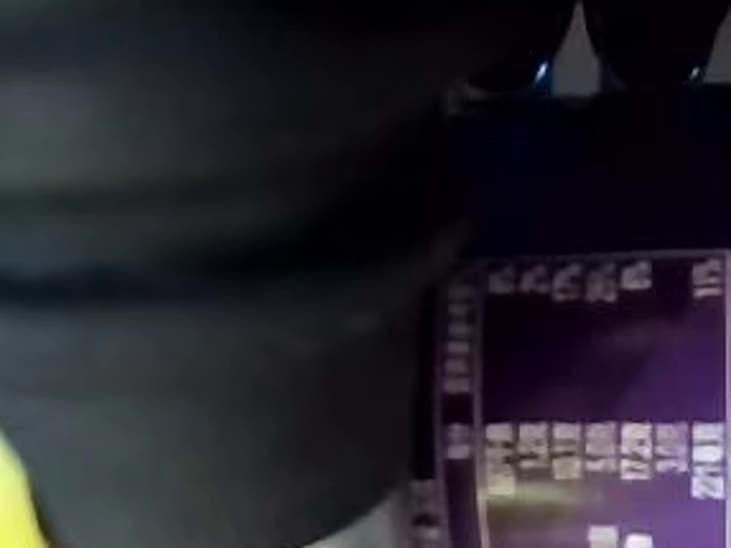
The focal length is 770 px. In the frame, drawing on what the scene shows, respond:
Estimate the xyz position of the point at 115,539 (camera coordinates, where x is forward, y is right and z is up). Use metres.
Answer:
(0.065, -0.020, -0.022)

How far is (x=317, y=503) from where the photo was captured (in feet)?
0.208

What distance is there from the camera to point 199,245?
2.10 inches

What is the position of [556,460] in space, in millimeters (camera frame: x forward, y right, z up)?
(72, 18, -18)

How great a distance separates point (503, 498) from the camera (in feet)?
0.244

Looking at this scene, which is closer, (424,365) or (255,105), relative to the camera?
(255,105)

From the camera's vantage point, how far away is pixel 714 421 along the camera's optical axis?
0.217ft

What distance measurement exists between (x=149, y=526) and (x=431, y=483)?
2.7 cm

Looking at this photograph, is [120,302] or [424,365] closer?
[120,302]

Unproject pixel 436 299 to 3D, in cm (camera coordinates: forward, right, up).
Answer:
(7.9, 0.7, -0.3)

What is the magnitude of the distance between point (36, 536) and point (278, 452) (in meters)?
0.045

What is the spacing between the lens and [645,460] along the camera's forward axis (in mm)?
69

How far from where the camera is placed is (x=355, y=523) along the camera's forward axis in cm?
6.6

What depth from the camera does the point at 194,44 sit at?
48mm

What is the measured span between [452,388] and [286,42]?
1.53 inches

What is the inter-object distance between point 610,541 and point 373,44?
0.050 meters

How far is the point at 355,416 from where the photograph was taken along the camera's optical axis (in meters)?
0.062

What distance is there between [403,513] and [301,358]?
23mm

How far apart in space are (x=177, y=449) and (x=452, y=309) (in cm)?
3.1

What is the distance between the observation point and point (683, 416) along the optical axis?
2.65 inches

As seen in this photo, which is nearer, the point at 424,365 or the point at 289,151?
the point at 289,151
